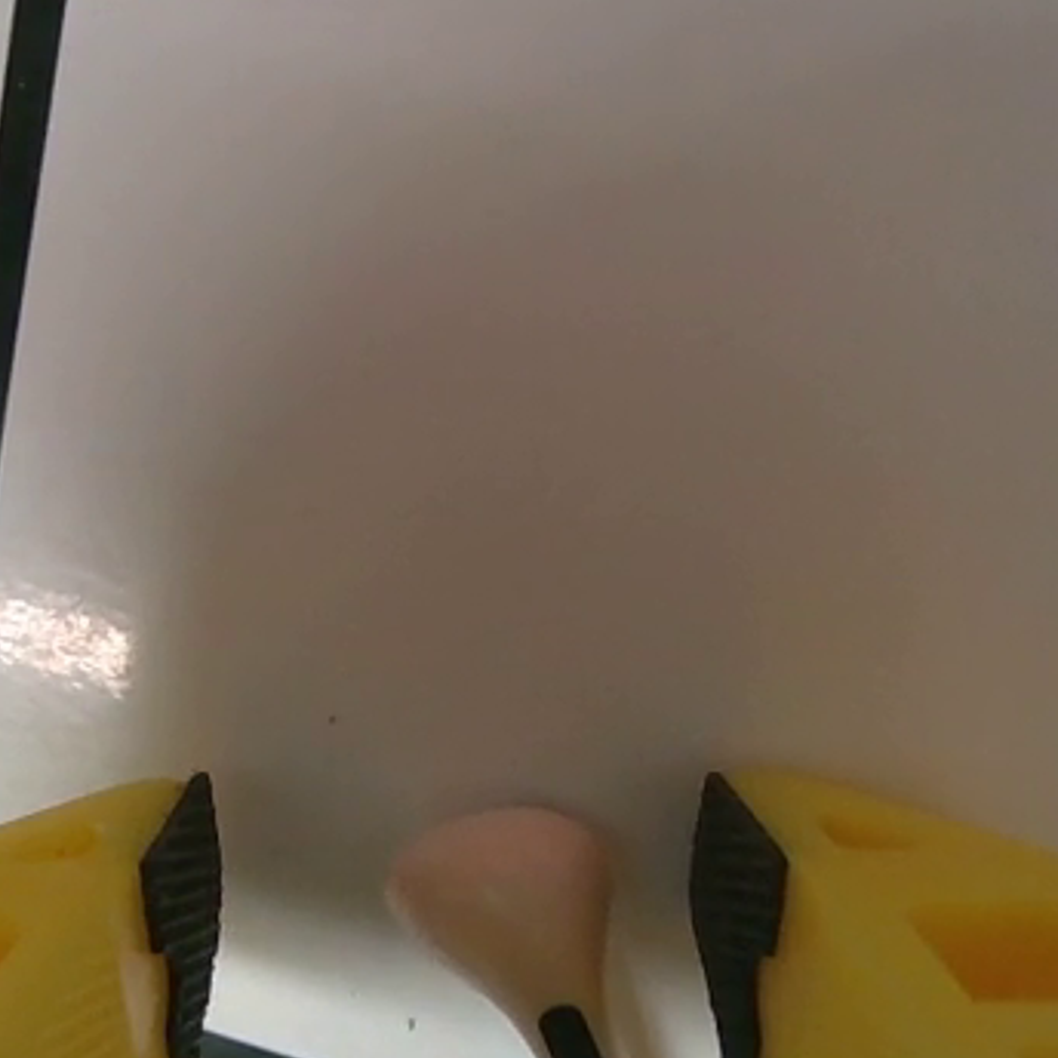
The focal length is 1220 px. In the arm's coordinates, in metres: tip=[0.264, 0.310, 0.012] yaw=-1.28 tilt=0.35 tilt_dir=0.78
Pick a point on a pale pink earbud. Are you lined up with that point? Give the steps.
Pale pink earbud: pixel (502, 896)
Going straight down, the gripper lands at: (460, 836)
Offset right in the image ≈ 0.003 m
Offset up in the image ≈ -0.004 m
Image right, in the arm's axes = (cos(yaw), sin(yaw)) = (cos(-1.28), sin(-1.28)) = (0.287, -0.958)
Image up, in the arm's axes = (-sin(yaw), cos(yaw)) = (0.958, 0.287)
Move = offset right · image right + offset up · image up = 0.003 · (0.287, -0.958) + (-0.004) · (0.958, 0.287) = (-0.003, -0.004) m
New position = tip + move = (0.264, 0.310) + (-0.003, -0.004) = (0.261, 0.306) m
Length of the move = √((-0.003)² + (-0.004)²) = 0.005 m
Lined up (within 0.02 m)? 0.005 < 0.02, so yes
